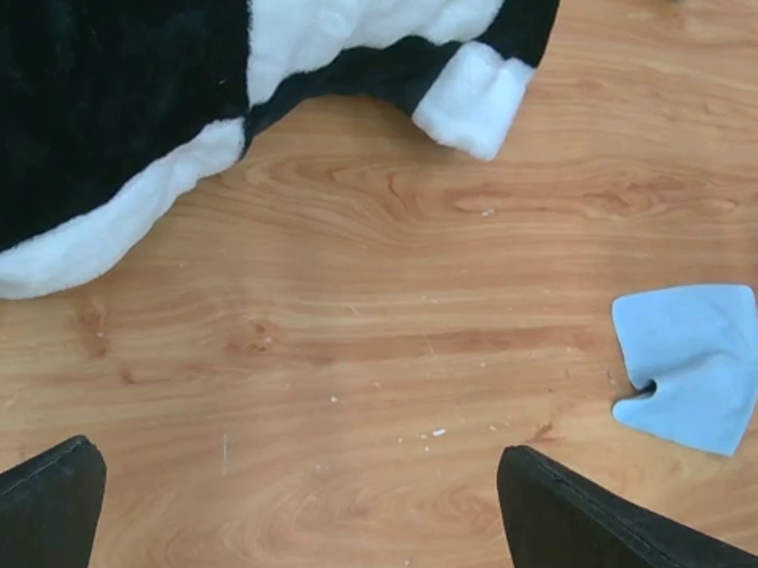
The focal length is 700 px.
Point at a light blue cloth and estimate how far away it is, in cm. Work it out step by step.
Position in the image: (687, 329)
Edge pixels: (687, 286), (690, 446)
Apparent size = sqrt((690 - 687)^2 + (446 - 286)^2) = 160 px
Real size: about 11.7 cm
Depth = focal length * real size / apparent size = 700 * 11.7 / 160 = 51.2 cm
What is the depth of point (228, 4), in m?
0.262
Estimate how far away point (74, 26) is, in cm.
23.1
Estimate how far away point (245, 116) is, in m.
0.318
